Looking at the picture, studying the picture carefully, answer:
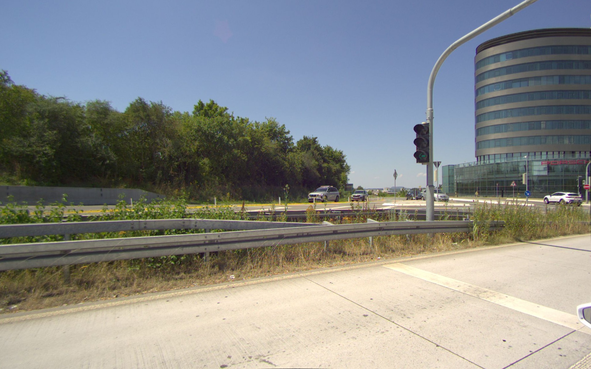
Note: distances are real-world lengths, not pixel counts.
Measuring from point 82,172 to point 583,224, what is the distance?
28.0 metres

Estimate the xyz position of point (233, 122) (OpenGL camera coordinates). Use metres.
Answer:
(-6.60, 6.35, -31.27)

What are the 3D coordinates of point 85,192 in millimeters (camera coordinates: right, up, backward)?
(-13891, -345, -19796)

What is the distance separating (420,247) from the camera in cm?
746

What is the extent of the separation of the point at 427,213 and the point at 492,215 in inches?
132

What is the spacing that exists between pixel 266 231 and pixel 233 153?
83.2 feet

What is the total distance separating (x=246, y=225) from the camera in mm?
5701

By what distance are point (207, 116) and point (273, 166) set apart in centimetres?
1073

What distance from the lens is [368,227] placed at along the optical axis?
276 inches

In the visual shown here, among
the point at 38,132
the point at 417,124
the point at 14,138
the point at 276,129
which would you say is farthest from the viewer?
the point at 276,129

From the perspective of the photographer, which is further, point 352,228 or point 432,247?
point 432,247

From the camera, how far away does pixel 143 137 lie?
25.6 m

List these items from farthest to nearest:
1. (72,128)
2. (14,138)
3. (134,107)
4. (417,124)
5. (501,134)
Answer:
(501,134) → (134,107) → (72,128) → (14,138) → (417,124)

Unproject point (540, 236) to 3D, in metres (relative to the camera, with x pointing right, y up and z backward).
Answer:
(7.77, -1.52, -9.68)

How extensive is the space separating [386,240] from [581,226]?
9879mm

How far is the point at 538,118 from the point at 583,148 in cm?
1241

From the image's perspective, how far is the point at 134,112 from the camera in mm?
23110

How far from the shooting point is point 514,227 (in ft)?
31.3

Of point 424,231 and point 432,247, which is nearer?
point 432,247

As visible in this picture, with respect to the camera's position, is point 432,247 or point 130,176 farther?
point 130,176

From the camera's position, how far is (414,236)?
324 inches

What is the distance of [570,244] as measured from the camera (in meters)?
8.31

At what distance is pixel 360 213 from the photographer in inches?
342
